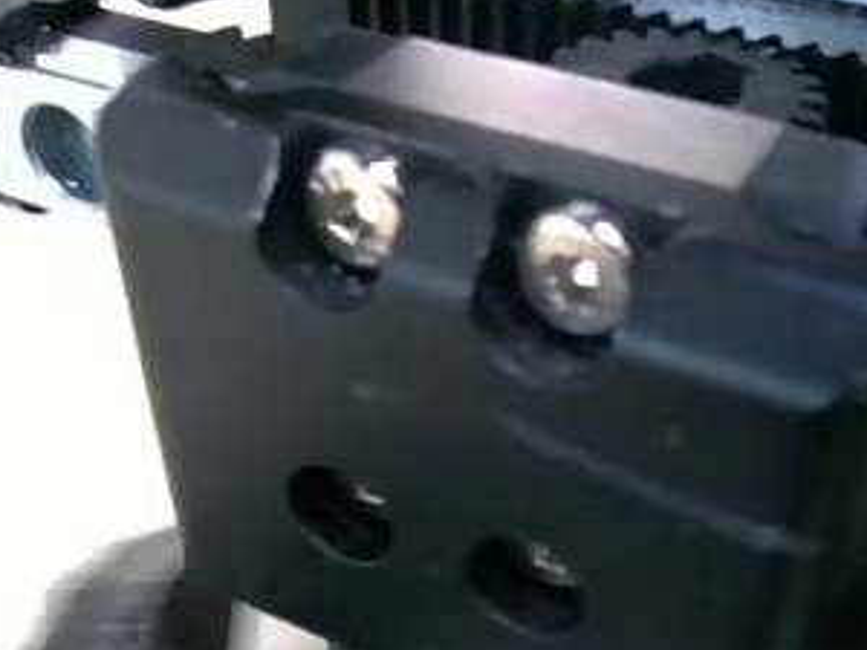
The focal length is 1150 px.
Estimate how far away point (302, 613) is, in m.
0.070
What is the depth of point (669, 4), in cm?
7.2
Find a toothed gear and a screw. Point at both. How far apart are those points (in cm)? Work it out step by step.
Toothed gear: pixel (697, 65), depth ≈ 6.9 cm
Screw: pixel (576, 252), depth ≈ 5.3 cm
Gap across the image ≈ 1.7 cm
Depth gap = 6.9 − 5.3 = 1.6 cm
Total distance = √(gap across the image² + depth gap²) = √(1.7² + 1.6²) = 2.3 cm
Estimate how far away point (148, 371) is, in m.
0.065
